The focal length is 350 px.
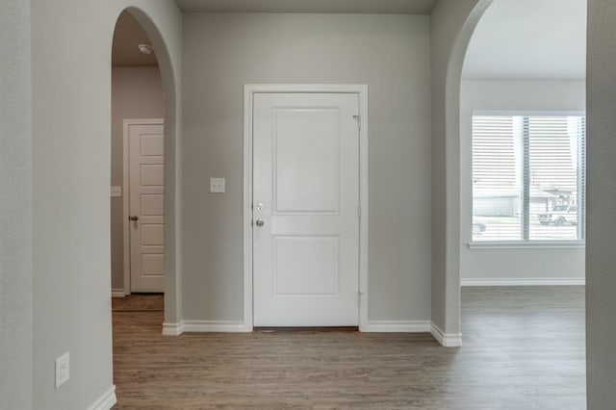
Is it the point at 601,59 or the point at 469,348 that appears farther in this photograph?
the point at 469,348

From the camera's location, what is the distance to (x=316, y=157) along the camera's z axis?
2.92 metres

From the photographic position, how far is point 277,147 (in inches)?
115

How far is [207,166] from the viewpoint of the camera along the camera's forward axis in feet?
9.50

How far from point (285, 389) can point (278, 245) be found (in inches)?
46.4

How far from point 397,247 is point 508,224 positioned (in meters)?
2.41

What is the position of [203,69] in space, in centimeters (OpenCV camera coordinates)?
(-87, -112, 289)

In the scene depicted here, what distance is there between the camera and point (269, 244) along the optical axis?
2.94 metres

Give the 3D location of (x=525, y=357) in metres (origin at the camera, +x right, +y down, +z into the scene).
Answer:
(1.53, 1.07, 2.44)

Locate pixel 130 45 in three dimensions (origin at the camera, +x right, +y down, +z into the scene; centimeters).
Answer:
(-177, -159, 346)

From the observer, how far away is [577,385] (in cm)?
208

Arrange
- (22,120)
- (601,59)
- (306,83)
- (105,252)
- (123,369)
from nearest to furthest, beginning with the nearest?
(22,120) → (601,59) → (105,252) → (123,369) → (306,83)

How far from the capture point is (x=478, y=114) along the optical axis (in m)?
4.43

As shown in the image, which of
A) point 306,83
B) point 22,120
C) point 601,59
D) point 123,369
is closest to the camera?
point 22,120

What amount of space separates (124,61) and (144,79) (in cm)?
27

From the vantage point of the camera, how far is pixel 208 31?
2885 mm

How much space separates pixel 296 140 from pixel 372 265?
1231mm

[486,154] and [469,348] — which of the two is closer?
[469,348]

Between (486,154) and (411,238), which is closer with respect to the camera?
(411,238)

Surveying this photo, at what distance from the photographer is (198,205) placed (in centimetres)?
290

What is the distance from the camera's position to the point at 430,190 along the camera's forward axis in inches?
115

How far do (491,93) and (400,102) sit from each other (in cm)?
224

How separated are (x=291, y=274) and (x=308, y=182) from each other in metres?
0.80
